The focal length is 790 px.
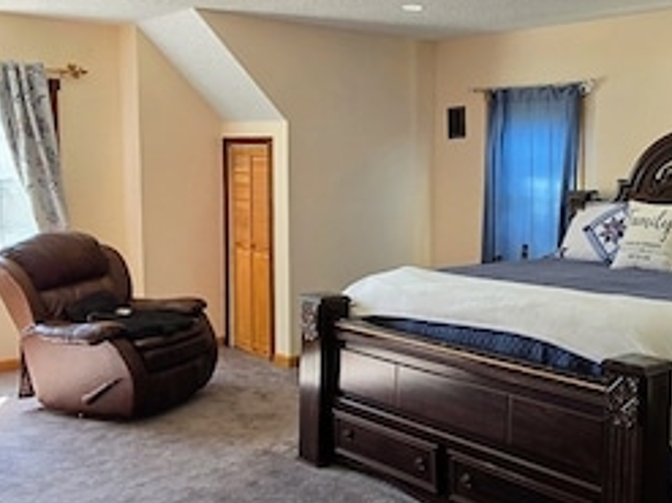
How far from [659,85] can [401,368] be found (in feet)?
8.85

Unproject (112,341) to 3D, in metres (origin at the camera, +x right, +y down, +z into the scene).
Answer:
(-1.17, 0.45, 4.29)

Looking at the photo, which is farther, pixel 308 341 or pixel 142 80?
pixel 142 80

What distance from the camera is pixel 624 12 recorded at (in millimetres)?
4828

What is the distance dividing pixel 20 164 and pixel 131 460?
2313 mm

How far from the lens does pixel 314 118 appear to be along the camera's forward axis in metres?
5.47

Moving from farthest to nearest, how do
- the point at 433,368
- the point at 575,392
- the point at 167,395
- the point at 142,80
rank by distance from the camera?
1. the point at 142,80
2. the point at 167,395
3. the point at 433,368
4. the point at 575,392

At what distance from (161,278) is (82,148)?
108cm

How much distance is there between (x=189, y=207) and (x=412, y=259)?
5.92 feet

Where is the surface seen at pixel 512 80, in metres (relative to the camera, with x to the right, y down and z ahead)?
(1.30, -1.26, 5.65)

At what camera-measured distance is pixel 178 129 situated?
568 cm

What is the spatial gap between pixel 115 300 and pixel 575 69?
132 inches

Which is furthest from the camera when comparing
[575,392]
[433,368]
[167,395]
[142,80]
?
[142,80]

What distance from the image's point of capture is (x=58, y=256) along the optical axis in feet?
15.7

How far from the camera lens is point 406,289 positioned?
3.63 meters

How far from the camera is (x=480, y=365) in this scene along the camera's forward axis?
3.14 meters

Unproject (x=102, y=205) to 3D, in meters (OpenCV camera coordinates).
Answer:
(-1.66, -0.35, 5.70)

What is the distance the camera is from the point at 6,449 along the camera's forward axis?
4.05 meters

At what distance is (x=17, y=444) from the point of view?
412 cm

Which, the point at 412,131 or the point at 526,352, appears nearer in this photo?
the point at 526,352

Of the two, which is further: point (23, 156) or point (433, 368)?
point (23, 156)

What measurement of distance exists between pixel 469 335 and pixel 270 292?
255 cm

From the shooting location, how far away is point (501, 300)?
3.26 metres
